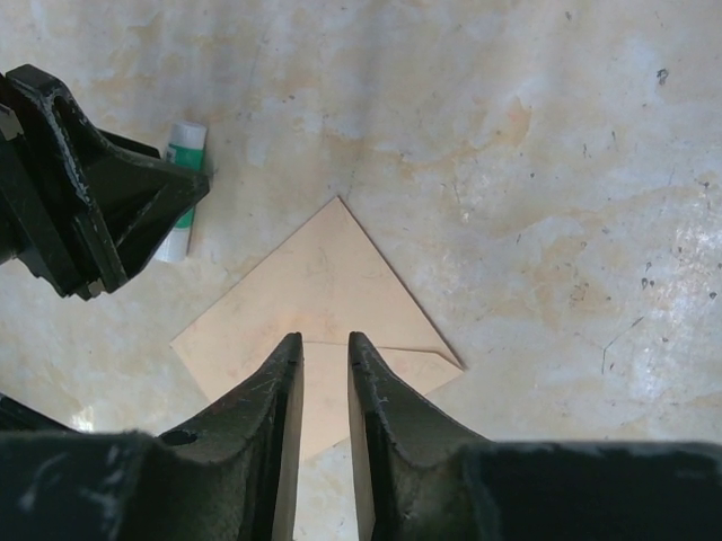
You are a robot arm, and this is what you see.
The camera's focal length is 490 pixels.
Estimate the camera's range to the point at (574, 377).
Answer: 232 millimetres.
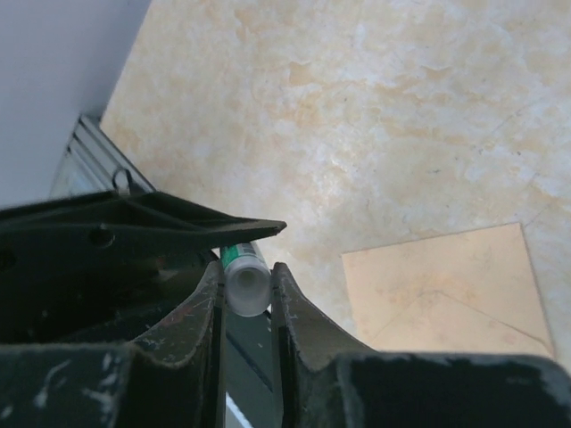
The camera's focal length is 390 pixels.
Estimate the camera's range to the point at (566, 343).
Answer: 306 millimetres.
